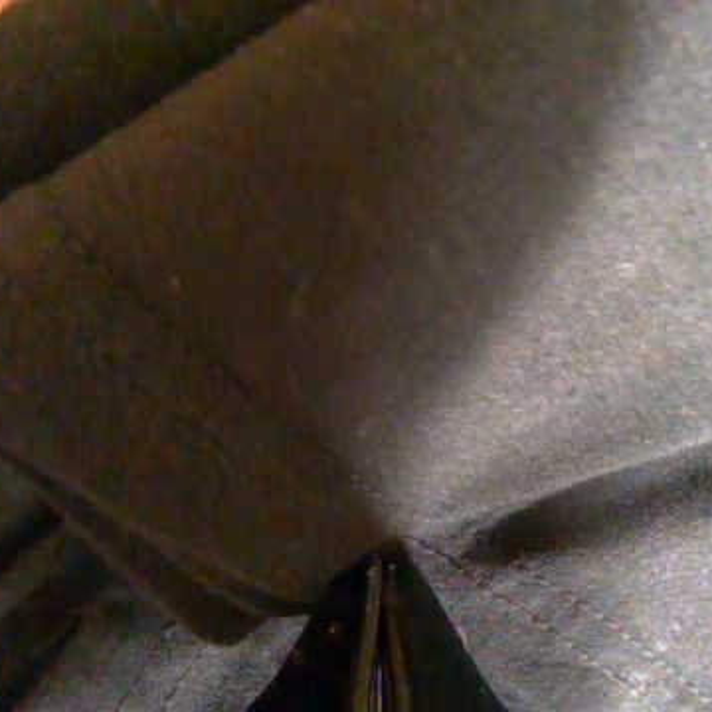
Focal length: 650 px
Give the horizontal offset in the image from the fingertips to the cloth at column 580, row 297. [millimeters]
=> 29 to the right
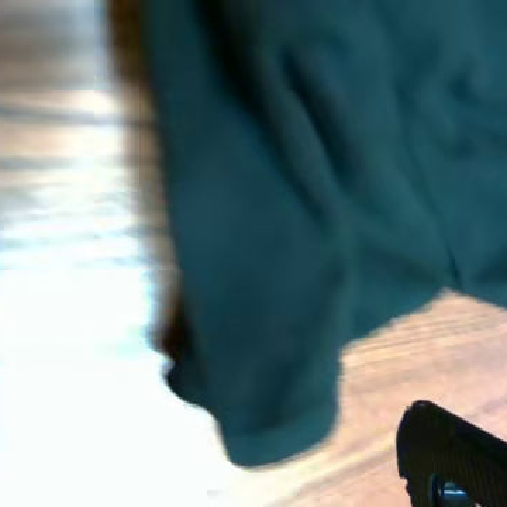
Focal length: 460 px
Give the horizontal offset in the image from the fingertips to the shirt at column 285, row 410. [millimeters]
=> 32 to the right
